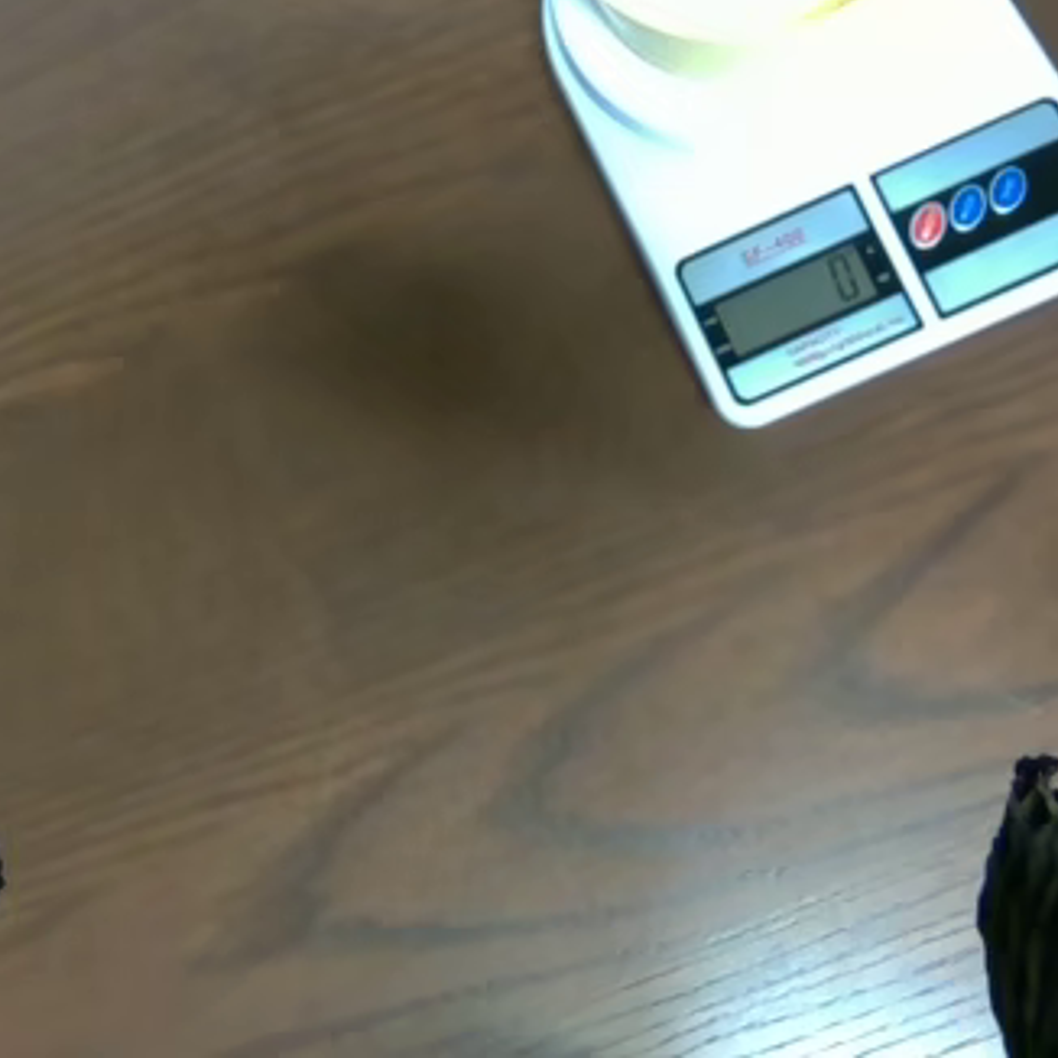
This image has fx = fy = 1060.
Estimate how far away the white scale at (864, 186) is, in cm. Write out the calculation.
Actual size ≈ 15.3 cm
Edges: (623, 212), (1024, 20)
Apparent size = √((1024 - 623)² + (212 - 20)²) = 445 px
Depth = focal length × actual size / apparent size = 1060 × 15.3 / 445 = 36.4 cm
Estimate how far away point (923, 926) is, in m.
0.330
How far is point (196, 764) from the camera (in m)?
0.377
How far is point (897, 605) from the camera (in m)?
0.351
